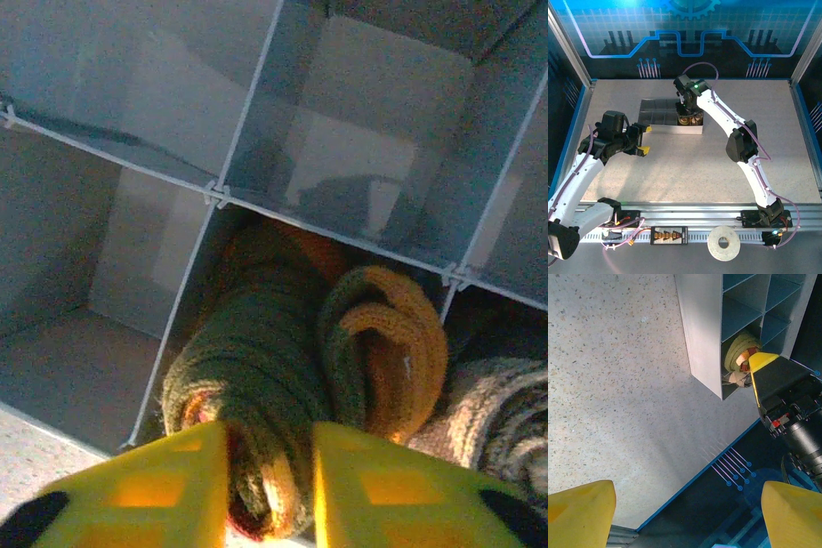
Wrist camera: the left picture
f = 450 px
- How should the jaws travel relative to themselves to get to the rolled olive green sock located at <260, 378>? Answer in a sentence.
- My fingers reach the rolled olive green sock located at <260, 378> once I move 0.2 cm to the left, 1.3 cm up and 0.6 cm forward.
